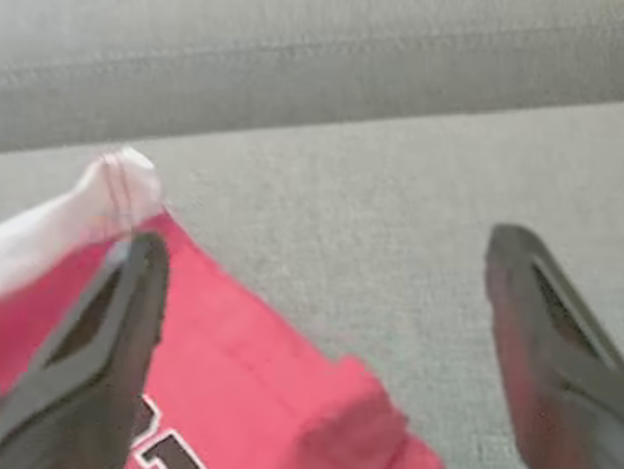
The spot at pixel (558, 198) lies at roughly 282 mm from the camera.
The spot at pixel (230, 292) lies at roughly 239 mm from the camera.
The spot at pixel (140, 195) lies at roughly 247 mm from the camera.
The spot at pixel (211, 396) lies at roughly 206 mm from the camera.
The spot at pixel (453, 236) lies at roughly 269 mm from the camera.
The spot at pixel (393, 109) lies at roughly 463 mm from the camera.
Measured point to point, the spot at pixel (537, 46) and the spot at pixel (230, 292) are 293 mm apart.
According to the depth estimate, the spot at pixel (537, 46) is 454 mm from the camera.
